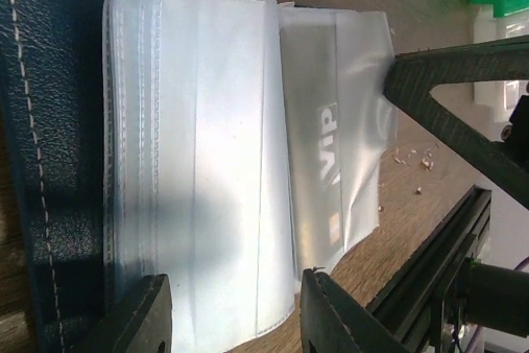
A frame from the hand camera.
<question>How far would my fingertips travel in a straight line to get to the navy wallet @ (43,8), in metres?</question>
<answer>~0.072 meters</answer>
